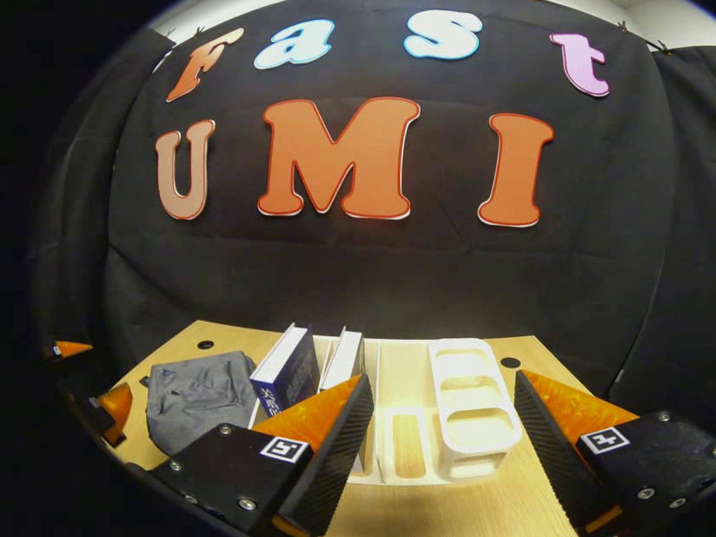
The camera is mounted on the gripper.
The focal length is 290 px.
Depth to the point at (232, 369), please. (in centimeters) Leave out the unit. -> 55.7
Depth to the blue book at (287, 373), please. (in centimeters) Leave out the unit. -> 30.0
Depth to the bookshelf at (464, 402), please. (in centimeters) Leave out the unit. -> 32.4
